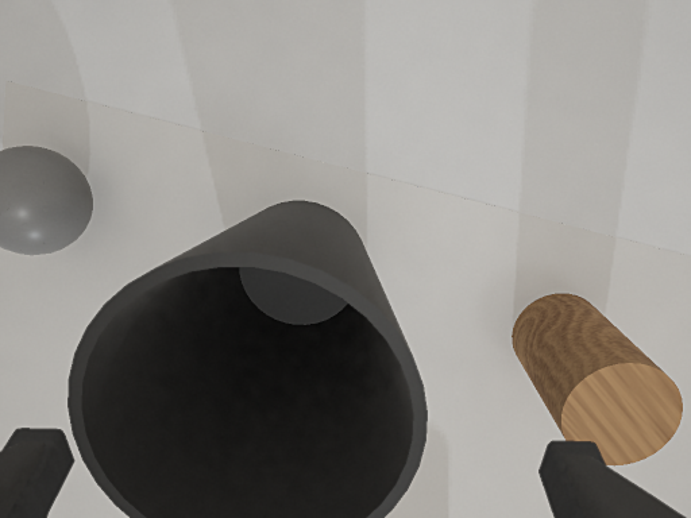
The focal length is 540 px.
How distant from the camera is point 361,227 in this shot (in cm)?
21.1

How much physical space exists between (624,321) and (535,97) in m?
0.099

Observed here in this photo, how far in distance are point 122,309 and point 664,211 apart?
0.196 m

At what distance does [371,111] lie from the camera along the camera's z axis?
0.648ft

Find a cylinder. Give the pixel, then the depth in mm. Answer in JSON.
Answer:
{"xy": [595, 379], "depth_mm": 164}

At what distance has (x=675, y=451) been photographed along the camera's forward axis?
0.238 meters

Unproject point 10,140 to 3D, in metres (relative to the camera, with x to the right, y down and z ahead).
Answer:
(-0.128, -0.045, 0.204)

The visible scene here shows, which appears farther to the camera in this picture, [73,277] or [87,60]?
[73,277]

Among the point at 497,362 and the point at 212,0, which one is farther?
the point at 497,362

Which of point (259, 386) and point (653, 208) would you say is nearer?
point (259, 386)

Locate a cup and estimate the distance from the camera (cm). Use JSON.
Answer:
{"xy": [253, 379], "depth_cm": 18.2}

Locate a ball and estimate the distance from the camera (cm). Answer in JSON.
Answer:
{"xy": [41, 201], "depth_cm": 17.6}

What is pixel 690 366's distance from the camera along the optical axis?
0.739ft

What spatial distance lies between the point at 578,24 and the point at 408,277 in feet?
0.358

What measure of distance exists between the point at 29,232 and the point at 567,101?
192 millimetres

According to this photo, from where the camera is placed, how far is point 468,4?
0.186 metres

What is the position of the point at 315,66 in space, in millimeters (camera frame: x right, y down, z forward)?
(-11, -69, 193)

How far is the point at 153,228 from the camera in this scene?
21.3 cm

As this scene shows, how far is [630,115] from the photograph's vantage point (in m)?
0.196

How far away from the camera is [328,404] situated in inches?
6.65
